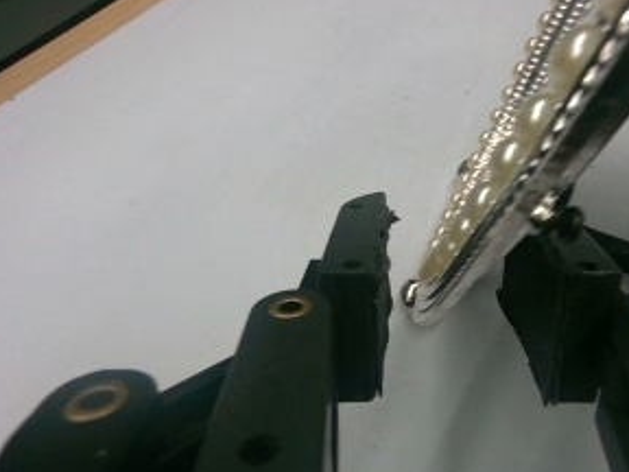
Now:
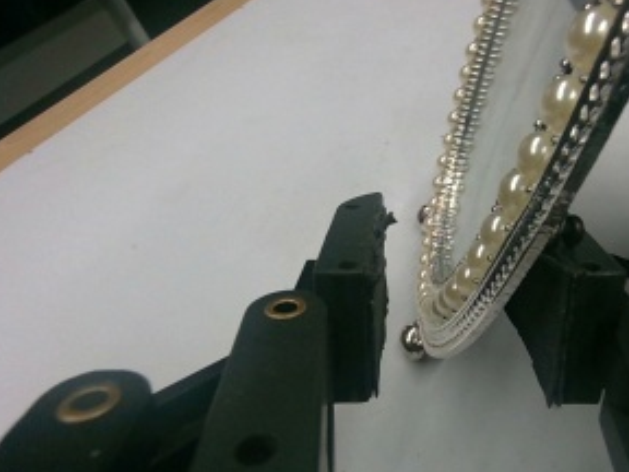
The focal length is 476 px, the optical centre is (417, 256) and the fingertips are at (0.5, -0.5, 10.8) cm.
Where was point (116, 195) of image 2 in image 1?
[109, 148]
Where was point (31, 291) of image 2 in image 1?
[20, 251]
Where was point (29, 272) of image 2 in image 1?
[16, 230]
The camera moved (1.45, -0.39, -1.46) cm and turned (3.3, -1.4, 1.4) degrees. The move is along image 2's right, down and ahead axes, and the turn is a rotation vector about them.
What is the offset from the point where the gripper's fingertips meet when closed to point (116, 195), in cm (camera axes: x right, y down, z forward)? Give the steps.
In image 1: (109, 148)
Lens distortion: small
Corrected for the turn = (109, 148) rotated by (-3.3, 1.4, -1.4) degrees = (126, 185)
Parallax in x = 126 - 116 = 10 px
Pixels from centre = 126 - 417 = -291 px
Depth = (focal length * move right - pixels from centre * move ahead) / parallax = (476 * 1.45 - (-291) * (-1.46)) / 10 = (690.2 - 424.86) / 10 = 265.34 / 10 = 26.5 cm
Right of the camera = (x - centre x) * depth / focal length = (116 - 417) * 26.5 / 476 = -16.8 cm
Down from the camera = (y - centre y) * depth / focal length = (195 - 256) * 26.5 / 476 = -3.4 cm
Offset = (right, down, depth) - fingertips = (-16.8, -3.4, 26.5) - (0.5, -0.5, 10.8) = (-17.3, -2.9, 15.7) cm
Between the fingers? no
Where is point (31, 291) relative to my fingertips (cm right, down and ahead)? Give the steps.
In image 1: (20, 251)
Lens distortion: small
Corrected for the turn = (20, 251) rotated by (-3.3, 1.4, -1.4) degrees = (39, 288)
Parallax in x = 39 - 31 = 8 px, too small to triangulate
Estimated depth: about 22.3 cm
Right of the camera: about -18.3 cm
Down from the camera: about 1.7 cm
Offset = (right, down, depth) - fingertips = (-18.3, 1.7, 22.3) - (0.5, -0.5, 10.8) = (-18.8, 2.2, 11.5) cm
Between the fingers? no
